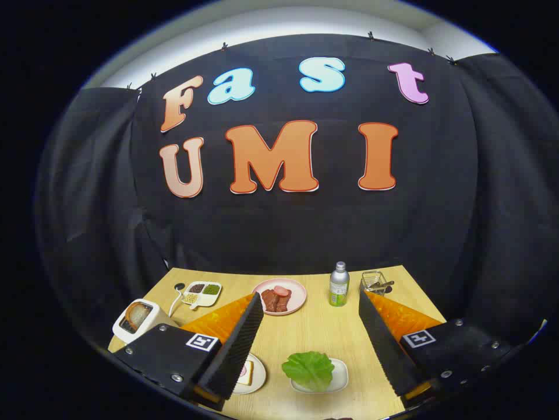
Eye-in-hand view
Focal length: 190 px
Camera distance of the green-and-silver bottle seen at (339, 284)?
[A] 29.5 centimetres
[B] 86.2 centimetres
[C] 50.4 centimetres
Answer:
[C] 50.4 centimetres
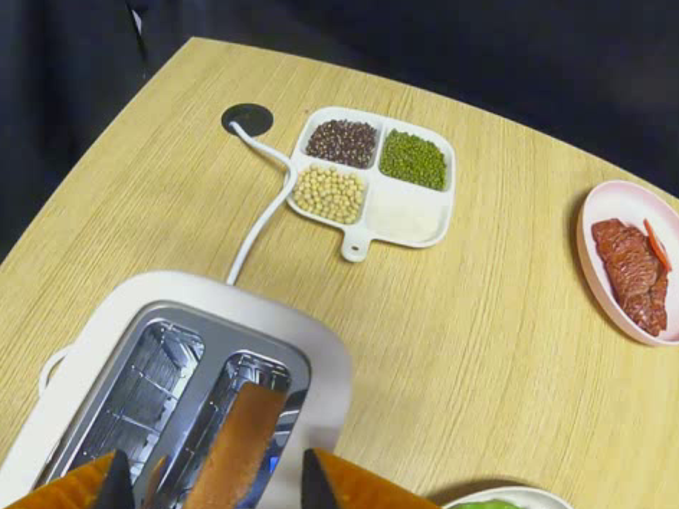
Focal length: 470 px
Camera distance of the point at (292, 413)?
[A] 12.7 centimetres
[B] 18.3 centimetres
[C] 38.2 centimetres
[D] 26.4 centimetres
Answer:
[B] 18.3 centimetres
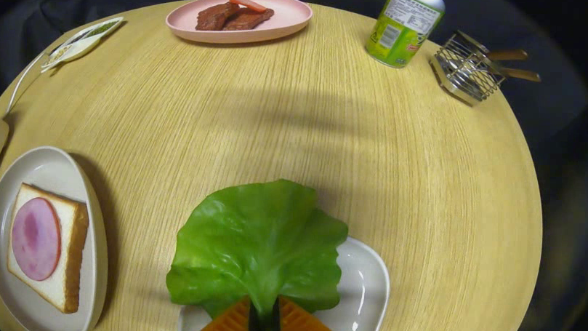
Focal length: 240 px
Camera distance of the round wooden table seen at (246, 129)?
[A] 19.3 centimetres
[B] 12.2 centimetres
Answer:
[A] 19.3 centimetres
